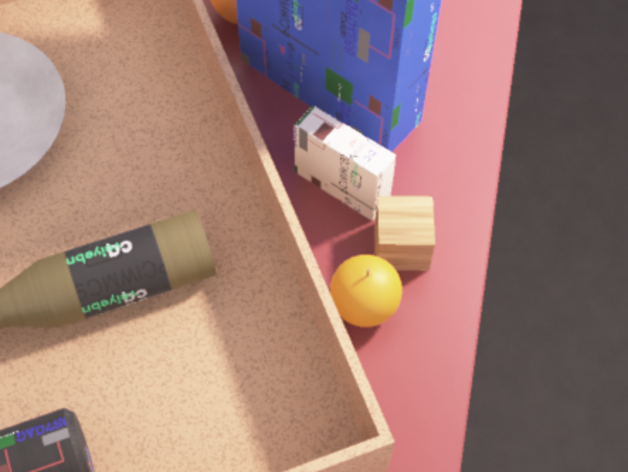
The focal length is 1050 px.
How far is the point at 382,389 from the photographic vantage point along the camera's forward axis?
87.8 cm

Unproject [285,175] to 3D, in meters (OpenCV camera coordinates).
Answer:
(-0.027, -0.057, 0.980)

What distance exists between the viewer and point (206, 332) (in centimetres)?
89.8

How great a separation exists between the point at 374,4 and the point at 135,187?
0.29m

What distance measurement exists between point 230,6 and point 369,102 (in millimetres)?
189

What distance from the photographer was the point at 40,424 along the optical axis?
79.2 centimetres

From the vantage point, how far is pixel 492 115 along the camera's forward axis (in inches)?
39.99

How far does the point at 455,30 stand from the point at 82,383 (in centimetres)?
51.3

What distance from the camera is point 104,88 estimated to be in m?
1.02

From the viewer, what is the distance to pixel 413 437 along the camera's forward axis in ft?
2.82

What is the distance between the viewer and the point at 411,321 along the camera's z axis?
90.9cm

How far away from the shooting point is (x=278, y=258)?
3.062ft

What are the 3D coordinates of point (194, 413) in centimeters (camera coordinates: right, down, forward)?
(-9.8, 14.5, 86.3)

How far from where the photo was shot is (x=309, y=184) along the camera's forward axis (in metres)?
0.97

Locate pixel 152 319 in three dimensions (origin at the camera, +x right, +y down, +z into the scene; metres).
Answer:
(-0.139, 0.072, 0.903)
